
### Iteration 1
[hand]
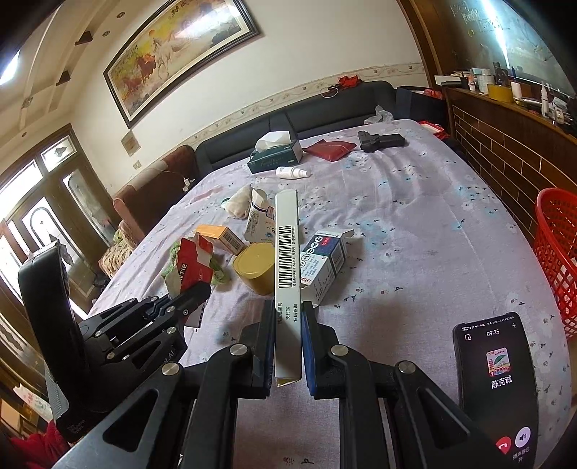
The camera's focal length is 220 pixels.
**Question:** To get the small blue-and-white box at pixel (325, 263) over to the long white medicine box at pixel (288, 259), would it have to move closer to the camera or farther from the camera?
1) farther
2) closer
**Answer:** 2) closer

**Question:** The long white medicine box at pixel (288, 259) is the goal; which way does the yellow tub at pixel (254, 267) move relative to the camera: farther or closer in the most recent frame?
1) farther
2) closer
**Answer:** 2) closer


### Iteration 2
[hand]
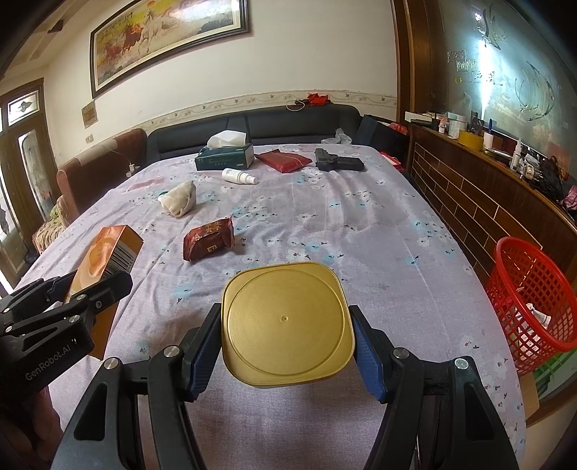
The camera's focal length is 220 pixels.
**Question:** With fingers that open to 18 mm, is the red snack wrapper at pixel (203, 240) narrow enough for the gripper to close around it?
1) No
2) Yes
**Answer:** 1) No

